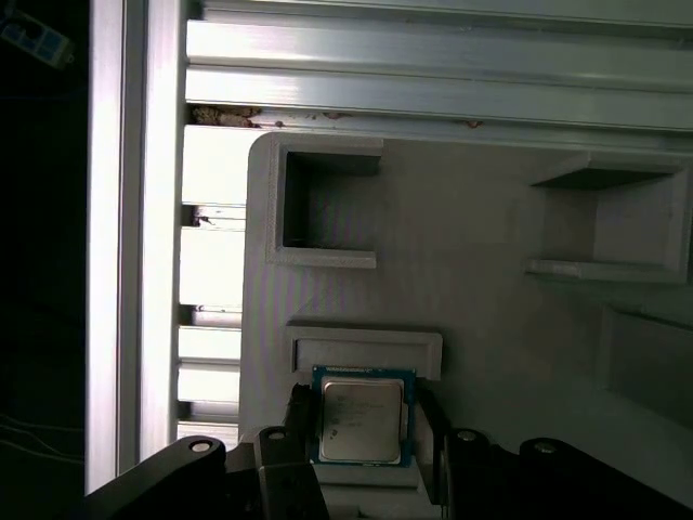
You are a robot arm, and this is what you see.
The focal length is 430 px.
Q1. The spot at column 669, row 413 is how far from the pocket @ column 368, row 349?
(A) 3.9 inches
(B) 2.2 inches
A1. A

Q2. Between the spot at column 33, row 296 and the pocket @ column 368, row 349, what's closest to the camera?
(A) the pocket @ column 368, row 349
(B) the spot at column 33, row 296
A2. A

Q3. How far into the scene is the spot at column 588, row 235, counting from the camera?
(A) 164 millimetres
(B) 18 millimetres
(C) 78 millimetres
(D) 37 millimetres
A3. A

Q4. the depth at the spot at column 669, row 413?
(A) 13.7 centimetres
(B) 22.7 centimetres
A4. A

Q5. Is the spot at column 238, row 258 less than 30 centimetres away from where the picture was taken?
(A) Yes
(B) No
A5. A

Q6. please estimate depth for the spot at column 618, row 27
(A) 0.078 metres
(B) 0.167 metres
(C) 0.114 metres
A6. B

